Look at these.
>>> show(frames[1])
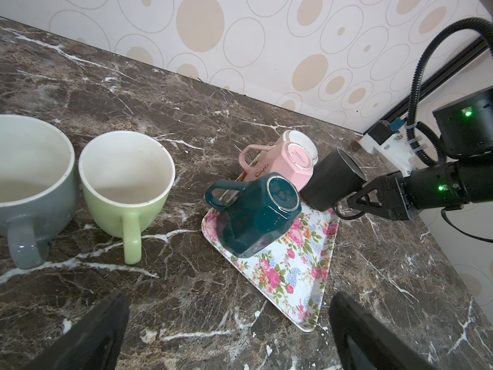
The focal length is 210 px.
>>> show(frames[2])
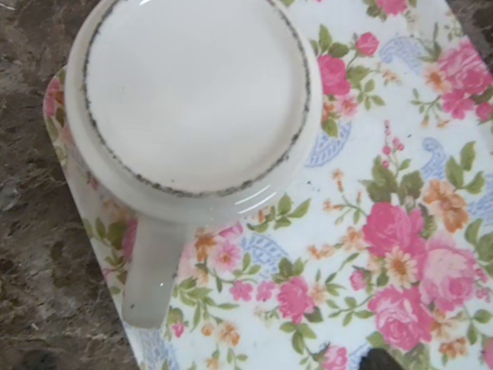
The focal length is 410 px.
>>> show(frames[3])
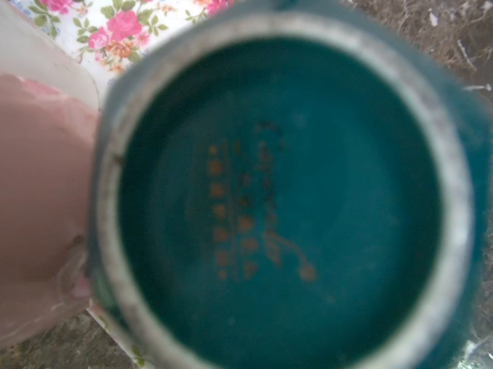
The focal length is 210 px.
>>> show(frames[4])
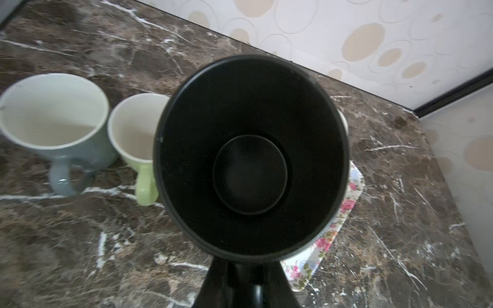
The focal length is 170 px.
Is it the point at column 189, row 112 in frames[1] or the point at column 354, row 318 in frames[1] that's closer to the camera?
The point at column 354, row 318 in frames[1]
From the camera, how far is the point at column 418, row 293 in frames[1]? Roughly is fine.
About 19 inches
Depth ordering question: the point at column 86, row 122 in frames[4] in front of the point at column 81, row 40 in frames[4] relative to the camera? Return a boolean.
True
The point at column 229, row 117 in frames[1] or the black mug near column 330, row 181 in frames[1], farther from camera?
The point at column 229, row 117 in frames[1]
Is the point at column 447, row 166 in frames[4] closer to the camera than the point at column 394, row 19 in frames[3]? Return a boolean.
False
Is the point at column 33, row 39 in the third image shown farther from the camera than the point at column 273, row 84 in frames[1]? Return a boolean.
False
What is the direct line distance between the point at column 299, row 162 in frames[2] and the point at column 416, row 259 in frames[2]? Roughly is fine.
About 4 inches
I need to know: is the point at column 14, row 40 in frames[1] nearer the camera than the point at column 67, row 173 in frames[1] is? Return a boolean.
False
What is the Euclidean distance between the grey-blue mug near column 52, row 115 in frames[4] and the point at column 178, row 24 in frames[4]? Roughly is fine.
About 13 inches
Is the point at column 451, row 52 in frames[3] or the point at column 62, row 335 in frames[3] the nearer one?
The point at column 62, row 335 in frames[3]
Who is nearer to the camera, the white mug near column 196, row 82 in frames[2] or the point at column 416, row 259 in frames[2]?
The white mug near column 196, row 82 in frames[2]
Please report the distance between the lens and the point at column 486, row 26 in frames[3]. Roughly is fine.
About 7 inches
